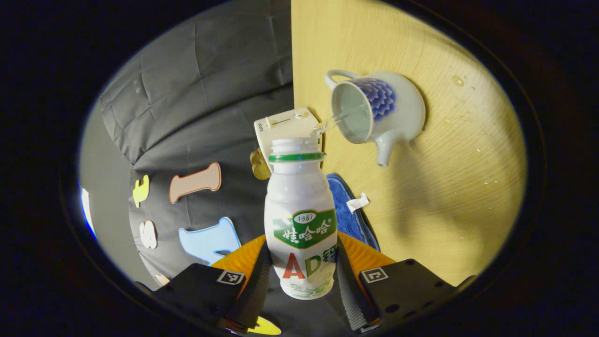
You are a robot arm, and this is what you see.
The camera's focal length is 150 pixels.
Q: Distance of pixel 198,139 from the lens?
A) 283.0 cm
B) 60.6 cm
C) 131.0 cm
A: B) 60.6 cm
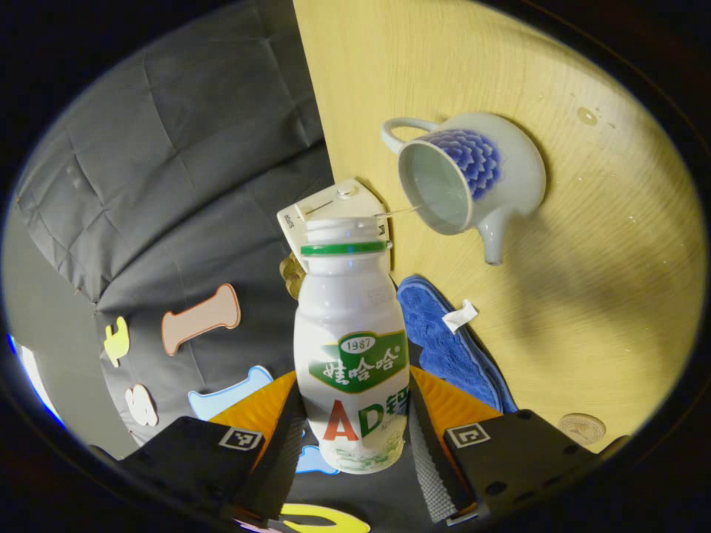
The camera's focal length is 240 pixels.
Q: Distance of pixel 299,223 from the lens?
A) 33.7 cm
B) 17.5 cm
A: A) 33.7 cm
